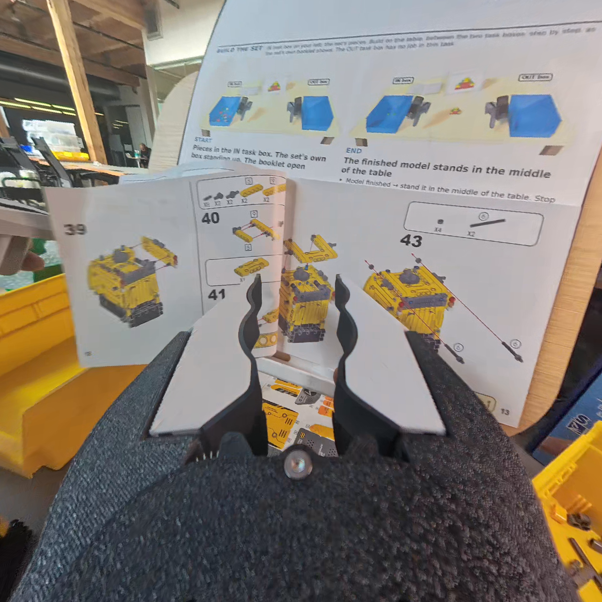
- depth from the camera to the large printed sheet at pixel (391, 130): 16.9 centimetres.
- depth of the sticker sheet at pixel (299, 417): 31.5 centimetres.
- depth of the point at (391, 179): 16.9 centimetres.
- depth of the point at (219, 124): 20.9 centimetres.
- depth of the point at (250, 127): 20.1 centimetres.
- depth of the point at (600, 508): 23.5 centimetres.
